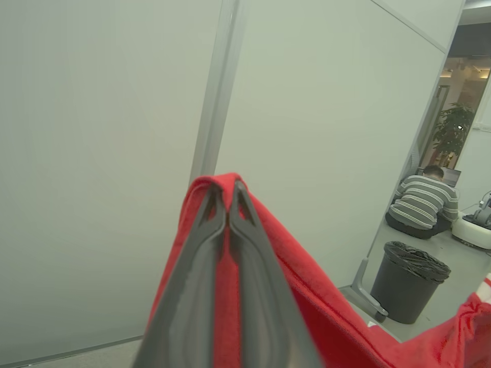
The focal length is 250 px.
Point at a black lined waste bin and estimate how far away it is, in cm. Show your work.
Location: (407, 281)
Edge pixels: (390, 318), (421, 249)
Apparent size = sqrt((421 - 390)^2 + (318 - 249)^2) = 76 px
Physical size ≈ 38.0 cm
Distance from the camera = focal length * physical size / apparent size = 250 * 38.0 / 76 = 125.0 cm
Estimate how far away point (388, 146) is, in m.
1.084
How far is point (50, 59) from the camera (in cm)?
46.4
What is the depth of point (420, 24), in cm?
93.8
